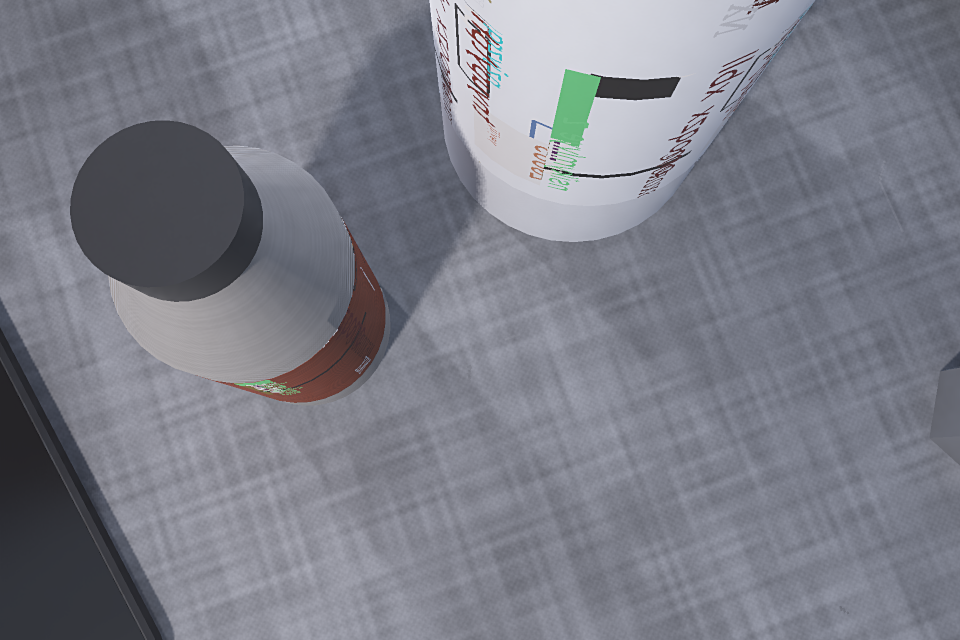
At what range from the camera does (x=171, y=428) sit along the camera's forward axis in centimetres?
26.7

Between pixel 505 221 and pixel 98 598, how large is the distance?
173 millimetres

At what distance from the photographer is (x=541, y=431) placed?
26.7cm

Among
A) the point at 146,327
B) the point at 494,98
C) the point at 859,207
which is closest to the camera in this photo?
the point at 146,327

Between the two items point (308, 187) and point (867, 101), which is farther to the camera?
point (867, 101)

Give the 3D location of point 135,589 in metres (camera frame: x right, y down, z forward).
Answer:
(-0.107, 0.084, 0.256)

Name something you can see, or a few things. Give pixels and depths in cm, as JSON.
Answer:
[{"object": "bottle", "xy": [230, 263], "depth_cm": 14.6}]

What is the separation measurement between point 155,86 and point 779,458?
245 mm

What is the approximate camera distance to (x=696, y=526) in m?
0.262

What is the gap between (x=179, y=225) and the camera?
0.466ft

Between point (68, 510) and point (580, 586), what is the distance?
160mm

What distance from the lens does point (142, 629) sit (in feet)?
0.818

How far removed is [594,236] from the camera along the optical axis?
0.273 metres

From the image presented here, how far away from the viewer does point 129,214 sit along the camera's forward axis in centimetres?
14.2

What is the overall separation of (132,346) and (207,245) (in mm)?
149

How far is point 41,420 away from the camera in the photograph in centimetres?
26.1

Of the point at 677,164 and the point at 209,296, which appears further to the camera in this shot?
the point at 677,164

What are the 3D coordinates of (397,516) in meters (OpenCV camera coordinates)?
(-0.026, 0.062, 0.263)
